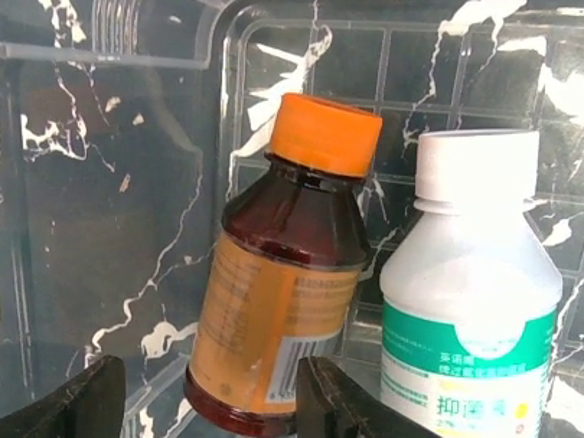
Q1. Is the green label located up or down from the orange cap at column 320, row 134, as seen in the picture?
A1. down

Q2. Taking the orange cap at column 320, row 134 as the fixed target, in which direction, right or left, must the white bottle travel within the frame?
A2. left

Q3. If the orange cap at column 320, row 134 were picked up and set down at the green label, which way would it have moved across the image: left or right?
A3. right

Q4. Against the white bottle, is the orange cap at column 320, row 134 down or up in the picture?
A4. up

